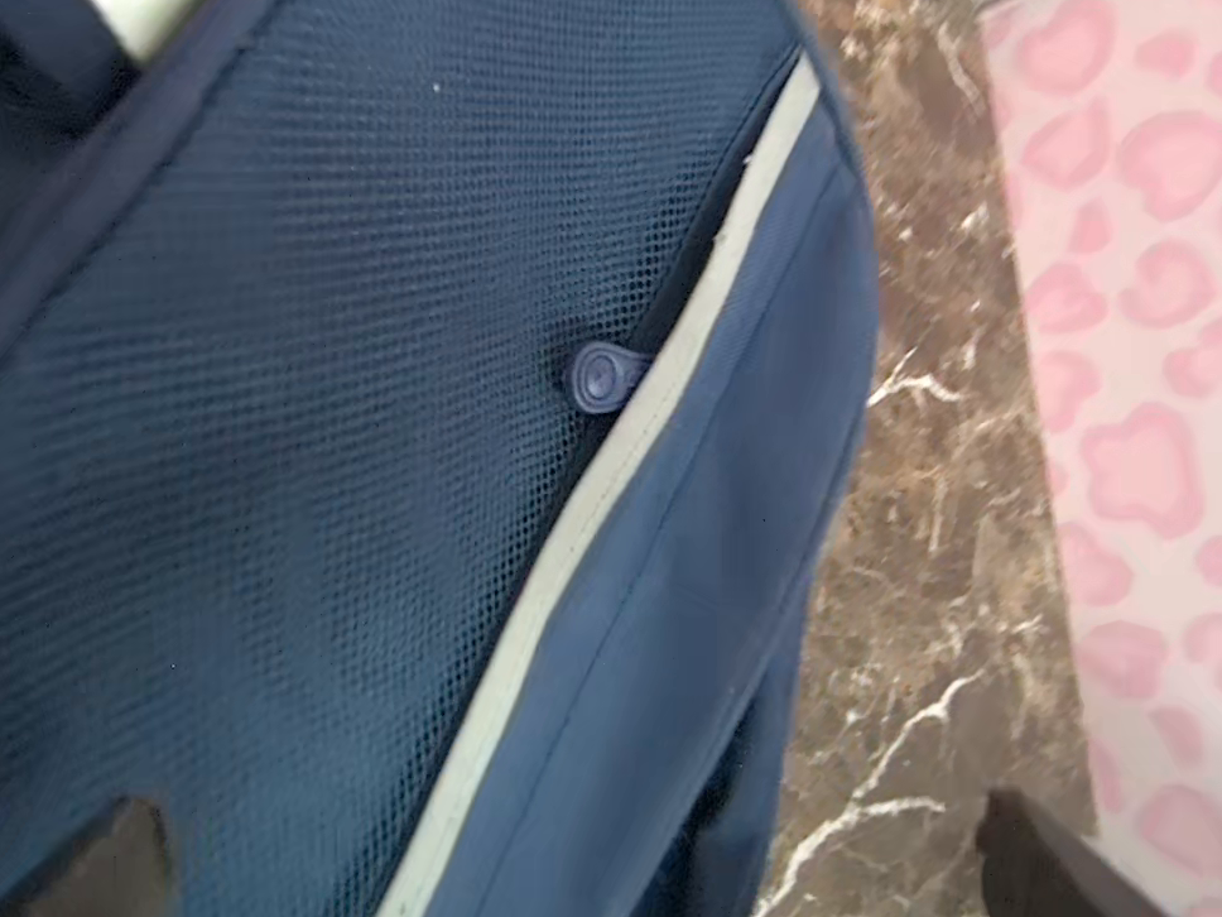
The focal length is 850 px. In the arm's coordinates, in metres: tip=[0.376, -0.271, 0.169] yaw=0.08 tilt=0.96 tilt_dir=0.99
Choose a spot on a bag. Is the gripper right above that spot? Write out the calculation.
Bag: at (246, 470)
Where the gripper would land: (353, 779)
Gap right in the picture ≈ -0.023 m
Gap up in the picture ≈ 0.042 m
Picture right, in the arm's axes = (cos(yaw), sin(yaw)) = (cos(0.08), sin(0.08)) = (0.997, 0.080)
Picture up, in the arm's axes = (-sin(yaw), cos(yaw)) = (-0.080, 0.997)
Move = gap right × picture right + gap up × picture up = -0.023 × (0.997, 0.080) + 0.042 × (-0.080, 0.997) = (-0.026, 0.040) m
Target = tip + move = (0.376, -0.271) + (-0.026, 0.040) = (0.350, -0.231) m
Length of the move = √((-0.026)² + 0.040²) = 0.048 m
Lined up (within 0.02 m)? 0.048 ≥ 0.02, so no
